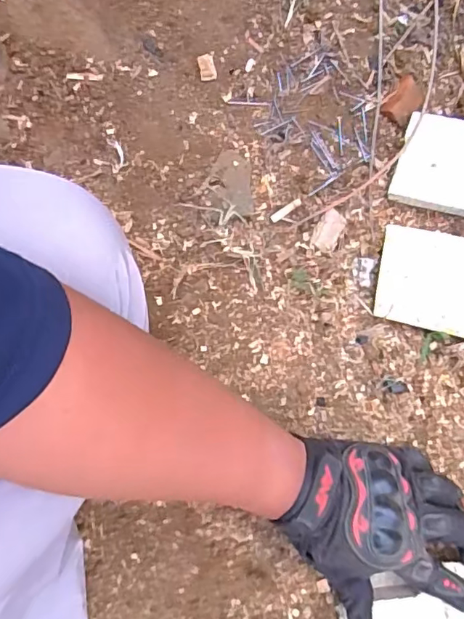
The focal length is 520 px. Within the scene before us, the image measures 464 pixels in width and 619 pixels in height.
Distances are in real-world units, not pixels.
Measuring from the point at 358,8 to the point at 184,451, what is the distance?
0.48 m

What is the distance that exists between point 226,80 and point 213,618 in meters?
0.49

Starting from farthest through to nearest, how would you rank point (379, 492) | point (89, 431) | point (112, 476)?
point (379, 492) → point (112, 476) → point (89, 431)

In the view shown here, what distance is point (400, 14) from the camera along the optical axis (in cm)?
51.9

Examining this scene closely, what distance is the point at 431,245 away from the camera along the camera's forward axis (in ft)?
1.54

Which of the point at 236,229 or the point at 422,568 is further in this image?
the point at 236,229

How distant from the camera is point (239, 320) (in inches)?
19.09

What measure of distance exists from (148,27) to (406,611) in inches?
22.04

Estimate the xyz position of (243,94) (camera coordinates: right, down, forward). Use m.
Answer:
(0.011, -0.210, 0.491)

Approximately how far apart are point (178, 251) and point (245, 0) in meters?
0.26

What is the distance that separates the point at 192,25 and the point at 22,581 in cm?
47.0

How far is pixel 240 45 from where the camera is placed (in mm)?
489

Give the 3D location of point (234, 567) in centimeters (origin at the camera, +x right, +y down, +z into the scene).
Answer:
(0.4, 21.9, 46.3)

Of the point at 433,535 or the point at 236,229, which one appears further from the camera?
the point at 236,229

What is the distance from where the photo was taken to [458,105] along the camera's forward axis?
49.9cm

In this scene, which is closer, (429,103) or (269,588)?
(269,588)

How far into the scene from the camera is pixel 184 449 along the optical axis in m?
0.30

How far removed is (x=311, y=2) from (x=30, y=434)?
1.580 feet

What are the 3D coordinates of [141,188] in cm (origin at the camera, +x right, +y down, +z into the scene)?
(-8.3, -11.2, 47.7)

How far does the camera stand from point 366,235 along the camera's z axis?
1.622 ft

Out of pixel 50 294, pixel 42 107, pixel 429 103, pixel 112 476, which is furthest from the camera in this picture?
pixel 429 103

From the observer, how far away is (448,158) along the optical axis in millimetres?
482

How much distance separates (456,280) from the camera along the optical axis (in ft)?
1.51
